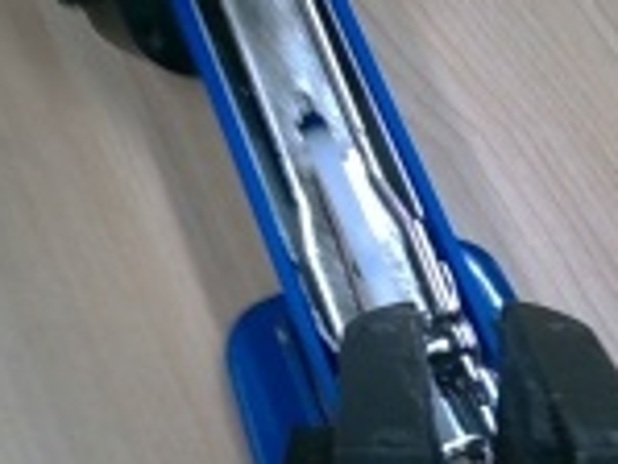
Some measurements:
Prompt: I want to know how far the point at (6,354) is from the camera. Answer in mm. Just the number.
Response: 157

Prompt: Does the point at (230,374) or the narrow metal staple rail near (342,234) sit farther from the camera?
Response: point at (230,374)

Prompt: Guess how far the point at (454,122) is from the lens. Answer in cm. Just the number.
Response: 17.4

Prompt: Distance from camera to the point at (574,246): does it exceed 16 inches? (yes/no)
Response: No.

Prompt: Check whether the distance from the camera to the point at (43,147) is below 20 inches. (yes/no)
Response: Yes.

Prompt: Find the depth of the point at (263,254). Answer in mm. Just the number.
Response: 163

